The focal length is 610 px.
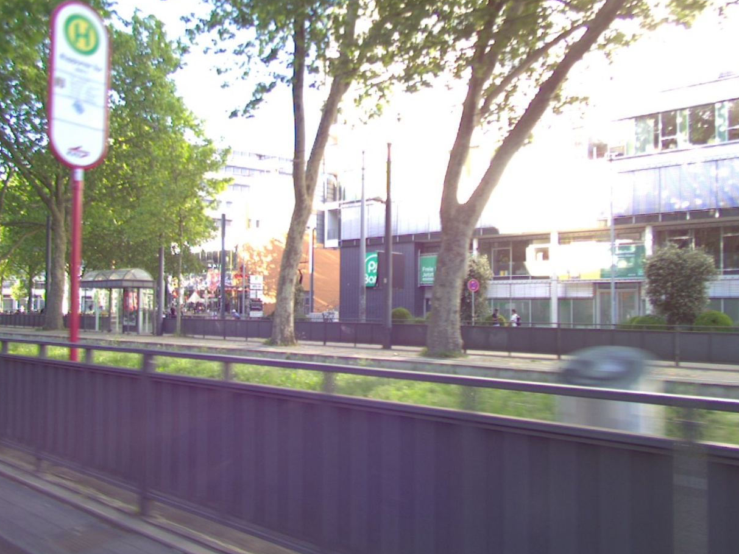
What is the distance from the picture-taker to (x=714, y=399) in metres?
10.6

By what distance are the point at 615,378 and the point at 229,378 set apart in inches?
293

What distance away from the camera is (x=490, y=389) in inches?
449

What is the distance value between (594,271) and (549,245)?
6.55 meters

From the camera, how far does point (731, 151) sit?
3467cm

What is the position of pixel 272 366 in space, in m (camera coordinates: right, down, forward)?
(-2.48, 2.20, 15.24)

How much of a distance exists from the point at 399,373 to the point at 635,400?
16.4 feet

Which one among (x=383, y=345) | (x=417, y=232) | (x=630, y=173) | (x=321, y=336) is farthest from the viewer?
(x=417, y=232)

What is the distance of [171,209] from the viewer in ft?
82.6

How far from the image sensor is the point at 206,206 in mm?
25841

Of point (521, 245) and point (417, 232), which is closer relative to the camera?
point (417, 232)

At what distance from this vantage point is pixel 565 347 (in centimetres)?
1699

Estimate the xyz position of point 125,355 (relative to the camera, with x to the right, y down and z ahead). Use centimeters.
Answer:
(-755, 235, 1816)

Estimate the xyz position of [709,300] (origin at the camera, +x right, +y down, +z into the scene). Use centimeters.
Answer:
(1504, 105, 2850)

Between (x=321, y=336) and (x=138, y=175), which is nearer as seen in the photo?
(x=321, y=336)

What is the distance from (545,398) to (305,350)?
8.93 m

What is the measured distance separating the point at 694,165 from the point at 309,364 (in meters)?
29.0

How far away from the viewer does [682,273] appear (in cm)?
2860

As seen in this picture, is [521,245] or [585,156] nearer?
[585,156]

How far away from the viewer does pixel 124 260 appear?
54852mm

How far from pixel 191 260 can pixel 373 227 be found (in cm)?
2196

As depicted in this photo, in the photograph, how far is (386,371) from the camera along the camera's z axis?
45.8 feet

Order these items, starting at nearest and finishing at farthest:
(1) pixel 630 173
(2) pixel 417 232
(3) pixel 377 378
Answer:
(3) pixel 377 378, (1) pixel 630 173, (2) pixel 417 232
